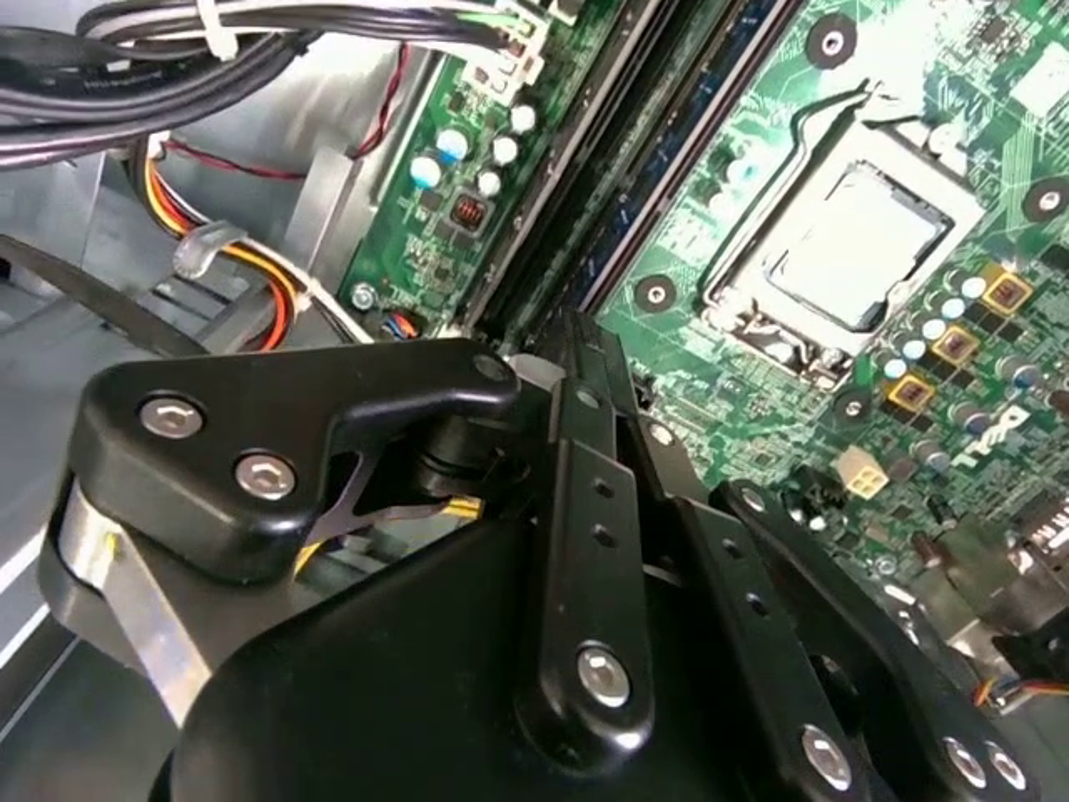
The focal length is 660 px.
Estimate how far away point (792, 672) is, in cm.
7.7
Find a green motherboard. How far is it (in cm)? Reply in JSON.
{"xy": [889, 162], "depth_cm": 16.8}
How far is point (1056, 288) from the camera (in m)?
0.187
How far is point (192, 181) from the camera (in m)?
0.192
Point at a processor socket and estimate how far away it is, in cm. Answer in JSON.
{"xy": [862, 216], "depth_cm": 17.4}
